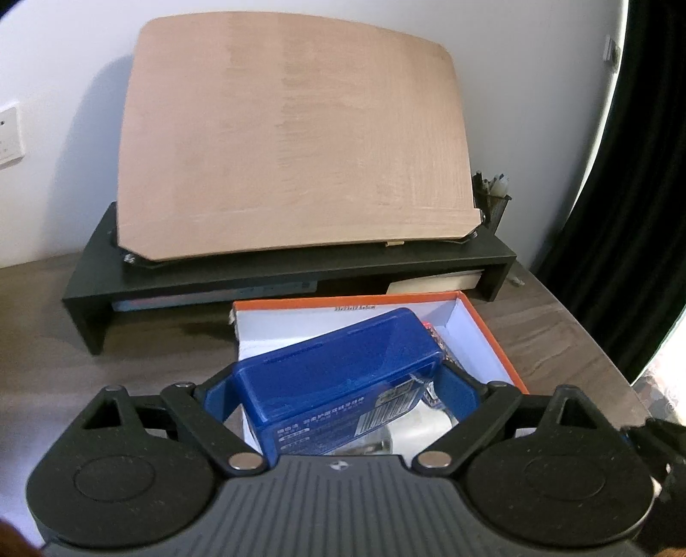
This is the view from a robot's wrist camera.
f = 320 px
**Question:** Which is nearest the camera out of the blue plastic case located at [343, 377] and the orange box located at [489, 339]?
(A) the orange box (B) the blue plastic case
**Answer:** B

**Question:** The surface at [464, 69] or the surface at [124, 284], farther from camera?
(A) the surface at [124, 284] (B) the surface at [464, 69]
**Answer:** B

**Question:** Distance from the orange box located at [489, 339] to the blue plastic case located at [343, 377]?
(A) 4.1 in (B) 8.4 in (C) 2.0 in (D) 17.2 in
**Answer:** B

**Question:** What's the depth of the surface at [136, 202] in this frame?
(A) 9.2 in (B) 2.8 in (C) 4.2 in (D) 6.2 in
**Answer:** A

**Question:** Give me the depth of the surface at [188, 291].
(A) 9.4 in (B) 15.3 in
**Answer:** A

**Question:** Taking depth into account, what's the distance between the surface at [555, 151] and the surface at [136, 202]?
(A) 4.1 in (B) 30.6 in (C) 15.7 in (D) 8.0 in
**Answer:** B

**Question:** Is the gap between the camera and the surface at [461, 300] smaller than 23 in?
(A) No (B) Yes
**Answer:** B

